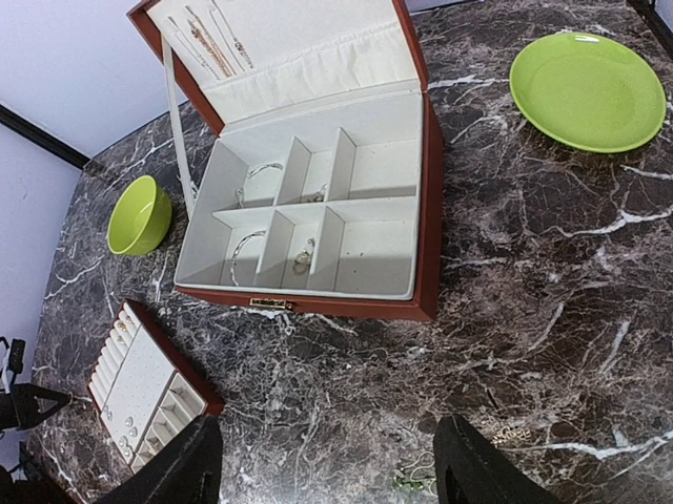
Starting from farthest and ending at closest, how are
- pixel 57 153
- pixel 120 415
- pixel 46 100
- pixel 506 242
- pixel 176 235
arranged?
pixel 57 153 → pixel 46 100 → pixel 176 235 → pixel 120 415 → pixel 506 242

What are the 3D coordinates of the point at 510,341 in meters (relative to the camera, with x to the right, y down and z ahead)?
(0.130, 0.063, 0.228)

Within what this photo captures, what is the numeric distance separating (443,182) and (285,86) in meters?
0.169

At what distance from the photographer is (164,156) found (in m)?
0.535

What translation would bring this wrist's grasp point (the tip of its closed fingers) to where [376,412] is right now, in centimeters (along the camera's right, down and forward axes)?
(3.8, 7.0, 16.1)

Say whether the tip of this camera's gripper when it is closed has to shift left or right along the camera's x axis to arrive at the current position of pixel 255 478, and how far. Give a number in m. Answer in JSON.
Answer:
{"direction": "left", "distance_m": 0.065}

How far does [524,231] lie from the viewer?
248mm

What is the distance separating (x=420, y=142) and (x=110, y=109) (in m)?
0.675

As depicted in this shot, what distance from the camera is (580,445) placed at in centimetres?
17.7

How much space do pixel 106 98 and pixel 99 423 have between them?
1.962ft

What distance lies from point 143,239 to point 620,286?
1.595ft

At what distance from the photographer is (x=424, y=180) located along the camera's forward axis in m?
0.240

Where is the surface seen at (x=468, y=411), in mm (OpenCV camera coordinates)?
(100, 112, 225)

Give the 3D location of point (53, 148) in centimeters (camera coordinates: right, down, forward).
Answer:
(-68.8, -26.2, 70.0)

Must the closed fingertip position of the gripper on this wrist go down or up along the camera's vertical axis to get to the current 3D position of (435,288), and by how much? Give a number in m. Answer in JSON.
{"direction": "up", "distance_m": 0.026}

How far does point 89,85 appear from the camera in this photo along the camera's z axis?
1.806ft

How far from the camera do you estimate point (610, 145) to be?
0.722 ft

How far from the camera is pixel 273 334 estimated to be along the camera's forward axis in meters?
0.322

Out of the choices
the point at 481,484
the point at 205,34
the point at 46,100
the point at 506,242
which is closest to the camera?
the point at 481,484

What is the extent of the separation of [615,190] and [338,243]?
240 mm

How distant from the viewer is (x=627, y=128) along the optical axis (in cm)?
21.7

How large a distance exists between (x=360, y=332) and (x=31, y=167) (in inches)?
34.92

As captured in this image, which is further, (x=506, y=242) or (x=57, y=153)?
(x=57, y=153)

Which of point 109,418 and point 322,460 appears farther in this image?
point 109,418

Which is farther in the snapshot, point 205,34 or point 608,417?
point 205,34

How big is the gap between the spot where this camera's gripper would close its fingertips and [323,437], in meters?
0.198

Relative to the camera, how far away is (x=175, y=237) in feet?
1.457
